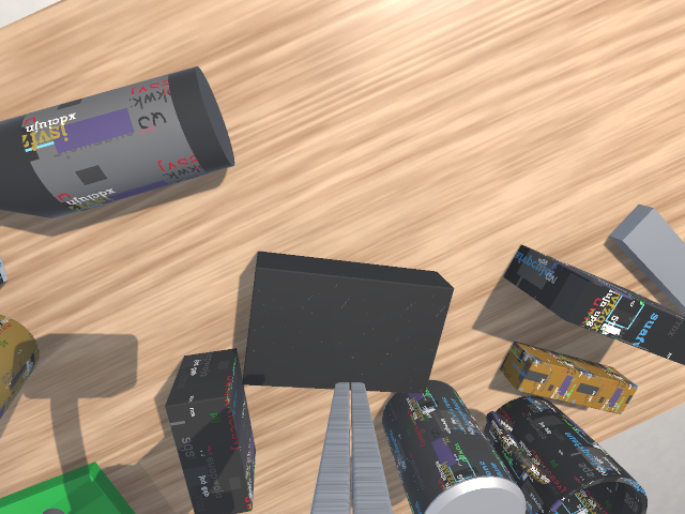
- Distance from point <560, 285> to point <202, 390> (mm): 251 mm
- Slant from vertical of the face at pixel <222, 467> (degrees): 90°
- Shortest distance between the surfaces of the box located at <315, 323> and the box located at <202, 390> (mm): 5 mm
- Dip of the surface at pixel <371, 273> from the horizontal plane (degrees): 90°
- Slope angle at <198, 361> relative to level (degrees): 90°
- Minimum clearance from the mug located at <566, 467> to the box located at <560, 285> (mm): 89 mm
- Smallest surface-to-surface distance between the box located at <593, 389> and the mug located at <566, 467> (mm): 15 mm
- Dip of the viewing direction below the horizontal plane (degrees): 69°
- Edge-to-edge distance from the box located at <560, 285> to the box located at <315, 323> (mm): 58 mm
